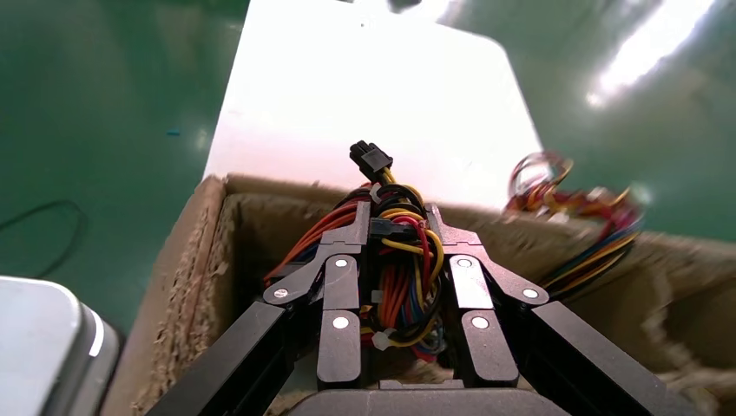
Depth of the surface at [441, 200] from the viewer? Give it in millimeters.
594 millimeters
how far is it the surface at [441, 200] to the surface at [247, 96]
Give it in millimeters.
358 millimeters
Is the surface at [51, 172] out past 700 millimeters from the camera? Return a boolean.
true
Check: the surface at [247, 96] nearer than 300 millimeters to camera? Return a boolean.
false
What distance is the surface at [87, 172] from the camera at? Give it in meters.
1.265 meters
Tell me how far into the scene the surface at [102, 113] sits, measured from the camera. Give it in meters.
1.410 meters
